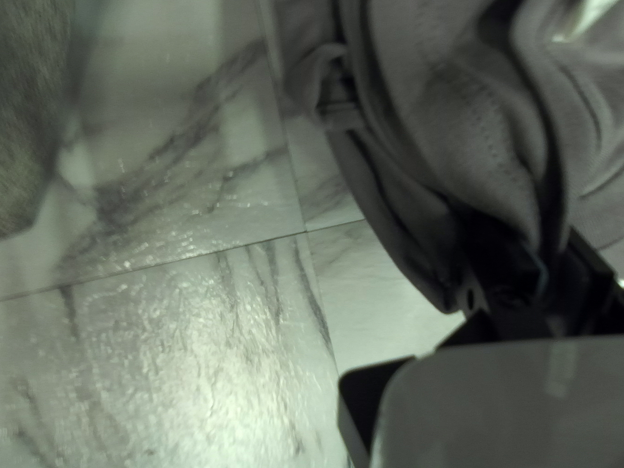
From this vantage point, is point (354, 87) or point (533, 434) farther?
point (354, 87)

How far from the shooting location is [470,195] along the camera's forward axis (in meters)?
0.142

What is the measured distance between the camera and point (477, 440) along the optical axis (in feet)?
0.219

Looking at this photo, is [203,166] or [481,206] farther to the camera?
[203,166]

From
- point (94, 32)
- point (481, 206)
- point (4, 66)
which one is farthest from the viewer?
point (94, 32)

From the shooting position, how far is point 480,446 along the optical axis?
0.066 m

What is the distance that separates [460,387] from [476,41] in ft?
0.377

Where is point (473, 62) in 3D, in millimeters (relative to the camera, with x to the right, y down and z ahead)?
(50, -53, 145)

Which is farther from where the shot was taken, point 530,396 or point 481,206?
point 481,206

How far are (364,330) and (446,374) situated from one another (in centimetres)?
17.0

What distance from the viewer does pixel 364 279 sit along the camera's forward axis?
0.791 feet

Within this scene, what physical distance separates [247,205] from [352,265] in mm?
62

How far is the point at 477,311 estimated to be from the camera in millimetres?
118

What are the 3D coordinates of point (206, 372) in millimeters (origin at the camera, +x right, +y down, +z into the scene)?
(-56, 74, 252)

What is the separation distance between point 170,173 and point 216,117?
3.7cm

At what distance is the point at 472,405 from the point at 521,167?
3.67 inches

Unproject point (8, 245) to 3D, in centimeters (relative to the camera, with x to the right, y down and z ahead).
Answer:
(-16.1, 0.6, 25.2)

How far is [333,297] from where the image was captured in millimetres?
243

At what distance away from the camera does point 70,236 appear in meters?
0.249

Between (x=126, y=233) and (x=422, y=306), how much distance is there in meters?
0.158

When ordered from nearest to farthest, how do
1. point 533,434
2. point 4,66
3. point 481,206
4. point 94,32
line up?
point 533,434, point 481,206, point 4,66, point 94,32

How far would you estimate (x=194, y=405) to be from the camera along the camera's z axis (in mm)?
254

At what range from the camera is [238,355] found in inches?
9.83
